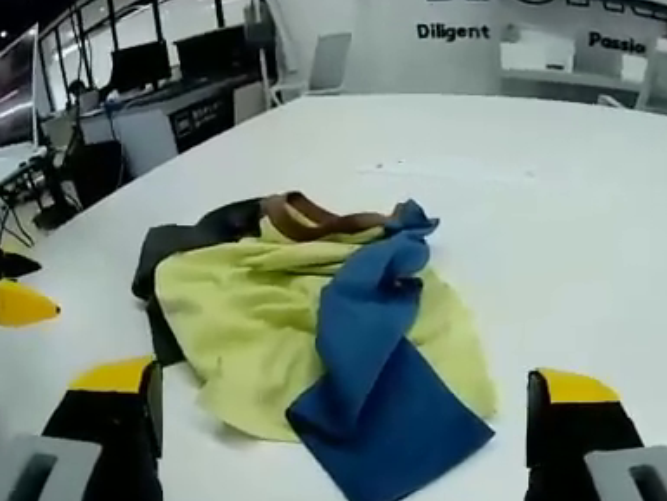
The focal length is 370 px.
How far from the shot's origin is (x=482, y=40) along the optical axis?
2097 mm

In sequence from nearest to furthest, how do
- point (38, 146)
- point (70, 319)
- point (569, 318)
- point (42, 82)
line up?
point (569, 318) < point (70, 319) < point (38, 146) < point (42, 82)

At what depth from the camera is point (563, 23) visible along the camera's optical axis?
1.781 metres

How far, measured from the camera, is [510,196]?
0.421m

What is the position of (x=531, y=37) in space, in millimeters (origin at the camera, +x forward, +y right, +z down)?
(1671, 1190, -1228)

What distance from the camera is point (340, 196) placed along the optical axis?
1.577 feet

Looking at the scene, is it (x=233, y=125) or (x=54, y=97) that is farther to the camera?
(x=54, y=97)

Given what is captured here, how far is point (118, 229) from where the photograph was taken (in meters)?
0.483

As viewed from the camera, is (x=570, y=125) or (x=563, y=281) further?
(x=570, y=125)

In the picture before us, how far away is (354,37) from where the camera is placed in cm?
241.0

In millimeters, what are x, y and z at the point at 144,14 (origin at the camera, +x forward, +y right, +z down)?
(3359, -2362, -2810)

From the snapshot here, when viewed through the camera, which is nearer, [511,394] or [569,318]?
[511,394]

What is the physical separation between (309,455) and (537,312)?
0.662ft

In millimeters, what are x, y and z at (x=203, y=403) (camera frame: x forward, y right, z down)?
(206, -80, 98)

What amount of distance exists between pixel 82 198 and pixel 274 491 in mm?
2806

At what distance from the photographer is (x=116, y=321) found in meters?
0.312

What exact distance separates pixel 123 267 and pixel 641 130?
1032mm

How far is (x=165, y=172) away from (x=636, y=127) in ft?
3.519

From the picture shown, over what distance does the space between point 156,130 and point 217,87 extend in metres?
0.522

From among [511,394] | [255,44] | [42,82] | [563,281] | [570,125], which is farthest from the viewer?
[42,82]

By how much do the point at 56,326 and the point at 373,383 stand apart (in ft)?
1.091

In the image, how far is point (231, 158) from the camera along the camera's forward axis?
0.677 meters

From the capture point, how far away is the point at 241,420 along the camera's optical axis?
210 mm
